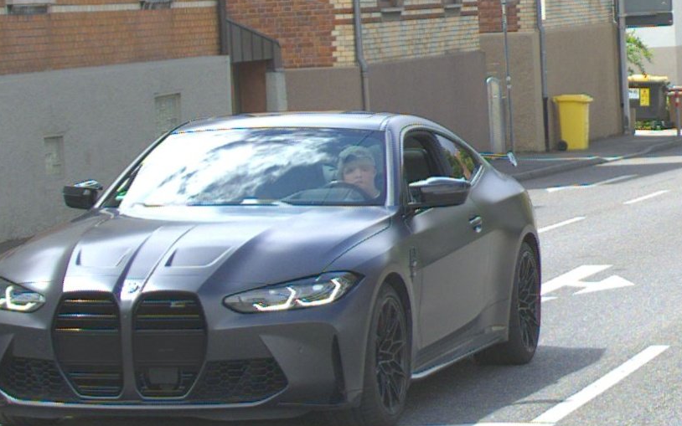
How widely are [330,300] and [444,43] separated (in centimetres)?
3357

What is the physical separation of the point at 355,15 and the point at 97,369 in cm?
3018

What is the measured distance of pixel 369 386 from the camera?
12359 millimetres

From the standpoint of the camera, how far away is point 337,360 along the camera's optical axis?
12.3 m

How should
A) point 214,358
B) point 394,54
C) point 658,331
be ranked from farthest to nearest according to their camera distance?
point 394,54, point 658,331, point 214,358

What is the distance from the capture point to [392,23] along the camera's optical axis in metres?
42.7

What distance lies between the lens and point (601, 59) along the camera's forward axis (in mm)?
58668

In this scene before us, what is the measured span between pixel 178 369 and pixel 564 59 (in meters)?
43.1

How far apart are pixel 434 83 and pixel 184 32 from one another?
11.8 meters

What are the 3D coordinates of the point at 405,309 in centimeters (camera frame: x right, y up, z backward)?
(29, -42, -1277)

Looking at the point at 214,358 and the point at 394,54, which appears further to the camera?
the point at 394,54

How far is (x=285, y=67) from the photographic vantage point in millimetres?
38046

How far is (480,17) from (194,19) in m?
15.0

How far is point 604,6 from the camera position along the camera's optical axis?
59496 mm

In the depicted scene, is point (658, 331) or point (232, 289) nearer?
point (232, 289)

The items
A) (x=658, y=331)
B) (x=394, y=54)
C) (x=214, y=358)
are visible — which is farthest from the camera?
(x=394, y=54)

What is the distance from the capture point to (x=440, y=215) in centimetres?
1370

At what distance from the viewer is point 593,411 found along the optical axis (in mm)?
13554

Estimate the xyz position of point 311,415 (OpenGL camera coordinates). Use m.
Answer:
(-0.12, -0.86, -12.29)

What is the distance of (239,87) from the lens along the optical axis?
35.2 meters

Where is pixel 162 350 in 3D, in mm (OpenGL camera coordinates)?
(-757, -579, -12306)

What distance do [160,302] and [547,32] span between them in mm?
43134
